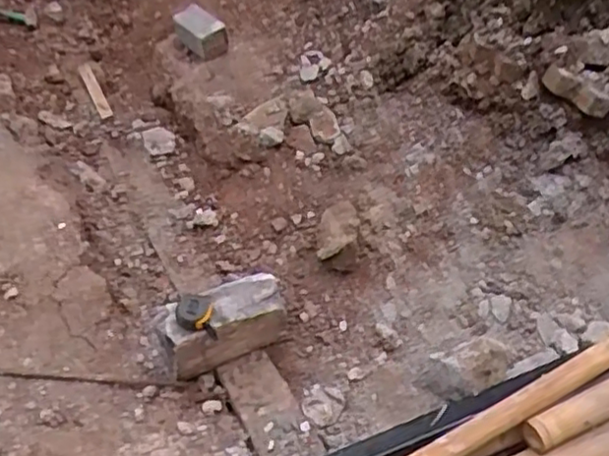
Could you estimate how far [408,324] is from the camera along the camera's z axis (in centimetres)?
178.0

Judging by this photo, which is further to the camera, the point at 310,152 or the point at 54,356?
the point at 310,152

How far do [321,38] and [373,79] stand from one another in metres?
0.462

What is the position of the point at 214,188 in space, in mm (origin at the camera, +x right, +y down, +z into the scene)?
(-290, -129, 2259)

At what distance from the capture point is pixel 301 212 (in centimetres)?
201.0

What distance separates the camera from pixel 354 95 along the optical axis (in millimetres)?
2306

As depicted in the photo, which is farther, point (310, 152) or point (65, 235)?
point (310, 152)

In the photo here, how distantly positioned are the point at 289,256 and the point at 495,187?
2.084ft

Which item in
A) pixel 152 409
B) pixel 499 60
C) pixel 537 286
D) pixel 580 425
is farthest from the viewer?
pixel 499 60

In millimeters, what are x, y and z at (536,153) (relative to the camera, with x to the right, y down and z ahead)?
(669, -214, 1997)

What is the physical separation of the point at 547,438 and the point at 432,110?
1081 millimetres

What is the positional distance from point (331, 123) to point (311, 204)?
337mm

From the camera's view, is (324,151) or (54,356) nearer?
(54,356)

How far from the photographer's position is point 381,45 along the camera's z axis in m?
2.343

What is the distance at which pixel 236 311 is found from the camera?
5.372 feet

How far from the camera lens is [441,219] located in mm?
1957

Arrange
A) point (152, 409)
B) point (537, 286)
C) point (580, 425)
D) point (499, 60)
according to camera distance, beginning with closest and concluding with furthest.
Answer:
1. point (580, 425)
2. point (152, 409)
3. point (537, 286)
4. point (499, 60)

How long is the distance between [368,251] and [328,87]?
2.426 ft

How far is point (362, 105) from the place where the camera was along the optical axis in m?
2.258

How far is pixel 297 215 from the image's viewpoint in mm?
1985

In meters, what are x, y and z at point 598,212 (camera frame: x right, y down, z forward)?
(0.815, -0.042, 1.917)

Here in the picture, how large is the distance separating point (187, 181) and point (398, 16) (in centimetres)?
96.1

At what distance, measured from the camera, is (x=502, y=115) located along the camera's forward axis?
2045 millimetres
